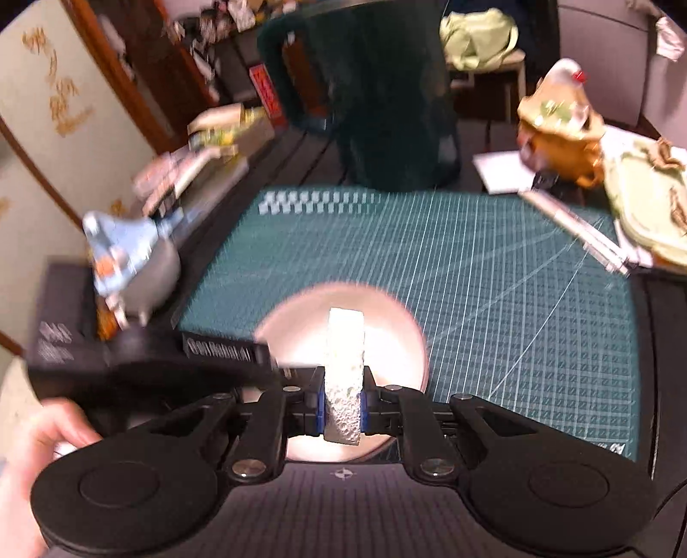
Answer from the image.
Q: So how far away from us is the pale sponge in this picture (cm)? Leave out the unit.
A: 11.5
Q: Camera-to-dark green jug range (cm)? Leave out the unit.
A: 21.8
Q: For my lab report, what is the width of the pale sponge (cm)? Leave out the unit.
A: 1.3
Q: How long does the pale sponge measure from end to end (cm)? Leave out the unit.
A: 4.8
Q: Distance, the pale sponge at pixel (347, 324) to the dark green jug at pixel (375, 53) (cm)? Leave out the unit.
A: 25.0
